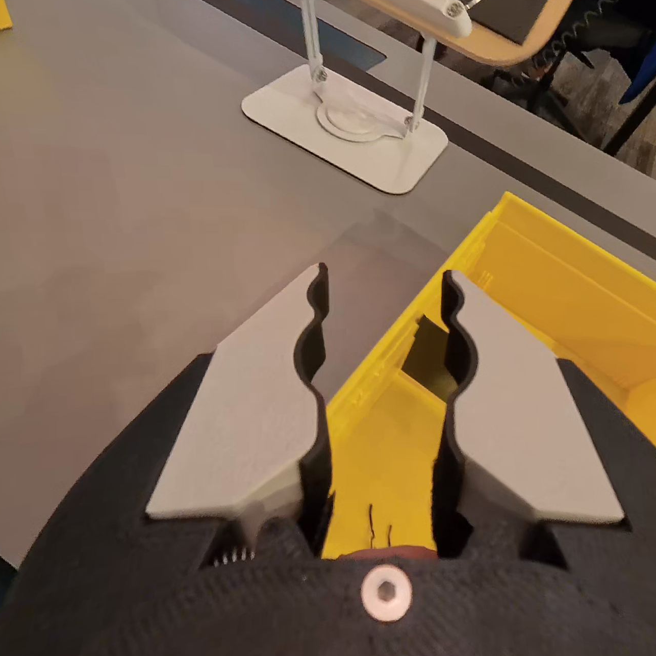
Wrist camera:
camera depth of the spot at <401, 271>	39.6 cm
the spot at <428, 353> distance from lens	29.4 cm
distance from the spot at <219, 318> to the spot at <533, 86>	198.5 cm
